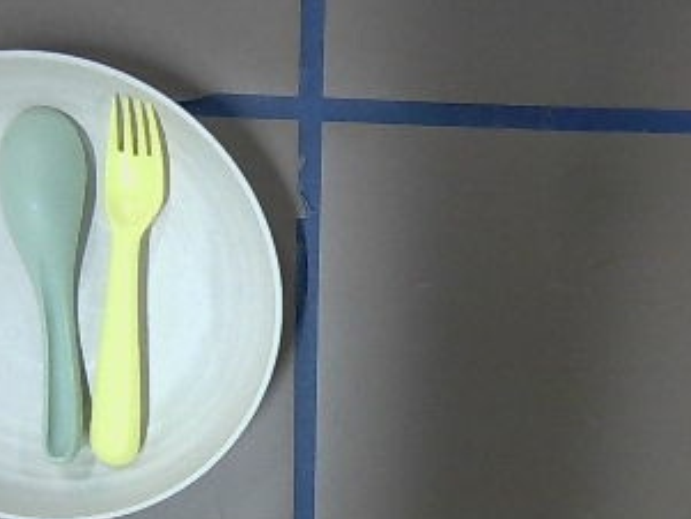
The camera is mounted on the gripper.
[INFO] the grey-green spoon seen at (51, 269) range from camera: 0.460 m
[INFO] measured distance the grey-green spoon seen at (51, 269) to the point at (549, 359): 0.216 m
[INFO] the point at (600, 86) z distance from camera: 0.448 m
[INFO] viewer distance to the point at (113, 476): 0.474 m
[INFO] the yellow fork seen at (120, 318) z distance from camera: 0.465 m
